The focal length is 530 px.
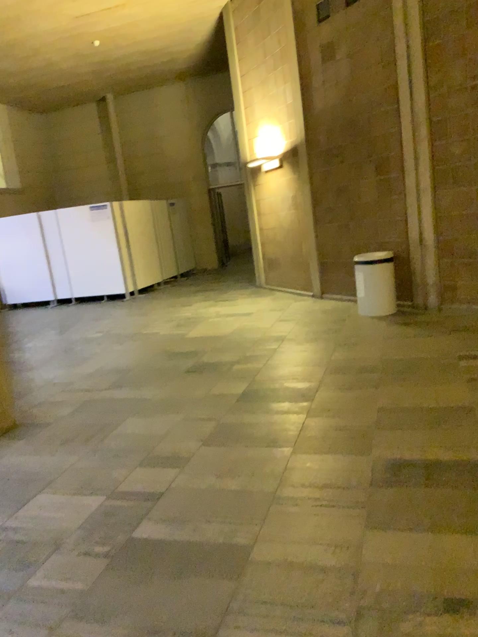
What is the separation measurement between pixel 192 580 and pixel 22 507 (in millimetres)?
1221

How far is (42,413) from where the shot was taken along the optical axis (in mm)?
4273

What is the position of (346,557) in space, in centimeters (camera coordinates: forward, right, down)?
(212, 43, 98)

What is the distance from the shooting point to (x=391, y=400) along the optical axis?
12.1 ft

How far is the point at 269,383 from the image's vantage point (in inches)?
173

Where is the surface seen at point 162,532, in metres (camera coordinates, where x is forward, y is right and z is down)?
(2.46, -0.35, 1.02)

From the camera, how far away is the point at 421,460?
9.22 ft

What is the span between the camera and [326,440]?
3197 millimetres

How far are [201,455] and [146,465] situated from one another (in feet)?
1.08

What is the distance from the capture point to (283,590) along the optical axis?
1.99m

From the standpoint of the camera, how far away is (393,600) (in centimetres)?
187

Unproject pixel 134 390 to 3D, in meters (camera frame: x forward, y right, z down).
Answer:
(4.60, -0.90, 0.69)

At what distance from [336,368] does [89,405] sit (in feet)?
6.84

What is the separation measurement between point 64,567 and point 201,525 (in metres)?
0.62

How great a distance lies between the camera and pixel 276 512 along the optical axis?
2.50 metres

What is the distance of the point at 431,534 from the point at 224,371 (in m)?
2.86

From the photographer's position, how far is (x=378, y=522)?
2311 mm

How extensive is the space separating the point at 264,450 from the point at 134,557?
1093 mm
